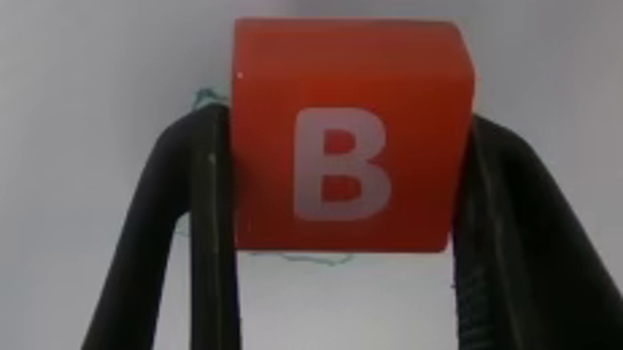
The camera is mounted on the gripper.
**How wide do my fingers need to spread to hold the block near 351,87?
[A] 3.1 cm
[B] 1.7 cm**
[A] 3.1 cm

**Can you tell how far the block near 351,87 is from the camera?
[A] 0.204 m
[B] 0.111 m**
[B] 0.111 m

